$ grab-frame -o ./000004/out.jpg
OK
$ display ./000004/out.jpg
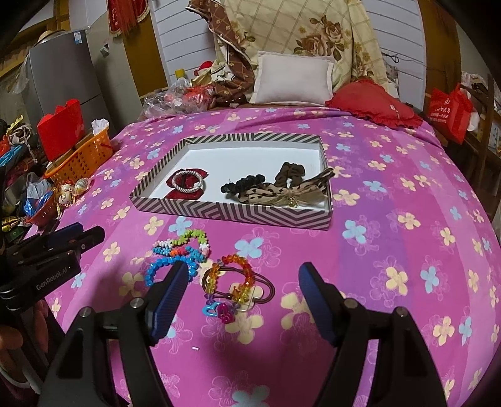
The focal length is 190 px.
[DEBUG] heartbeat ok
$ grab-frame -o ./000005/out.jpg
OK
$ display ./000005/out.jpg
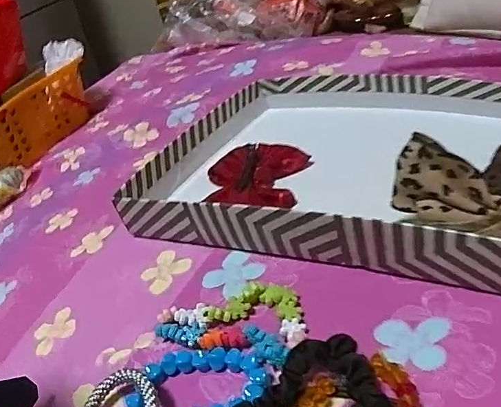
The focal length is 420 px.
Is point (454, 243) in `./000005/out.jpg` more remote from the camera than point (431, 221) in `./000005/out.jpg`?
Nope
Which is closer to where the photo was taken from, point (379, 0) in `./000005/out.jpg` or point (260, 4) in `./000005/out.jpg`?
Point (379, 0) in `./000005/out.jpg`.
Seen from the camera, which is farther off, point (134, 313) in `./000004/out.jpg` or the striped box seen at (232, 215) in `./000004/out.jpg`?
The striped box seen at (232, 215) in `./000004/out.jpg` lies farther out.
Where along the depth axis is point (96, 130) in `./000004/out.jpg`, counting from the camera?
Somewhere near 510 mm.
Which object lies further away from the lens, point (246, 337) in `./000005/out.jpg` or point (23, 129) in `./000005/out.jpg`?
My answer is point (23, 129) in `./000005/out.jpg`.
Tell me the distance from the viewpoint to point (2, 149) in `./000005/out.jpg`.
Around 586 mm.
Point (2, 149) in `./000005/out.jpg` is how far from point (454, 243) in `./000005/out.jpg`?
It comes to 650 mm.
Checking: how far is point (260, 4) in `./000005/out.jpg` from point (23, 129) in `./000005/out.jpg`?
I'd say 634 mm.
